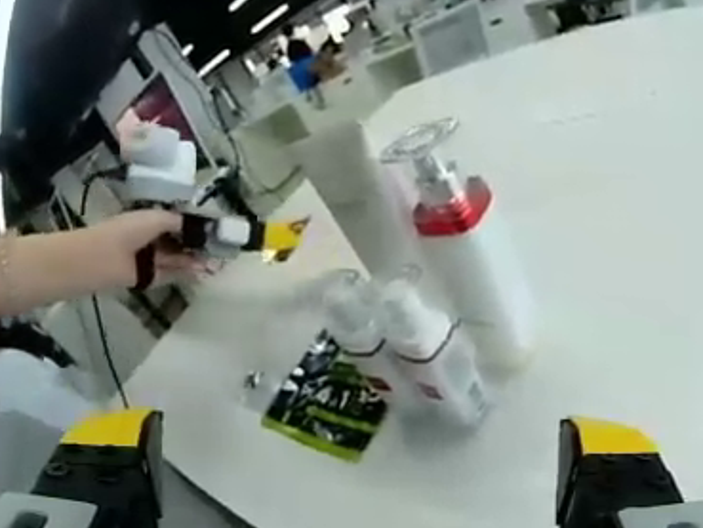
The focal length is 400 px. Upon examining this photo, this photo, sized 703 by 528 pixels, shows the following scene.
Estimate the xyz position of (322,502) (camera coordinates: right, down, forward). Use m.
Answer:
(-0.018, 0.162, 0.239)

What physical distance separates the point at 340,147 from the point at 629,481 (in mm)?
193

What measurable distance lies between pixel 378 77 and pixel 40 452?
108.83 inches

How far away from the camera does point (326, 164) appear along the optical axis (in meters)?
0.22

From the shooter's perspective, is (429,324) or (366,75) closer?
(429,324)

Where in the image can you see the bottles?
(442, 292)

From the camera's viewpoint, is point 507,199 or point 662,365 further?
point 507,199

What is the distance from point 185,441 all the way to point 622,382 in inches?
15.17

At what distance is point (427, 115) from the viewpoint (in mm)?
821

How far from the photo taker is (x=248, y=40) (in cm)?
462.1

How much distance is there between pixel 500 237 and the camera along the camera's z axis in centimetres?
20.6

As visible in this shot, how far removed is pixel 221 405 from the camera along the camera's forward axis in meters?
0.38

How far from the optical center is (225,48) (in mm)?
4626

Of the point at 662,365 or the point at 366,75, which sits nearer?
the point at 662,365

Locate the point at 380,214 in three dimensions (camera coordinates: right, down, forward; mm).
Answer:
(16, -27, 223)

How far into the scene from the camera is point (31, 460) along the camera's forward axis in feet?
0.70

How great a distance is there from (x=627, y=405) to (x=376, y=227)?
0.18 m

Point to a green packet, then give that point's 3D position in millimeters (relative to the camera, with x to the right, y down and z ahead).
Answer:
[328, 403], at (-18, 112, 310)

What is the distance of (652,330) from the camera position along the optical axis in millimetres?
204
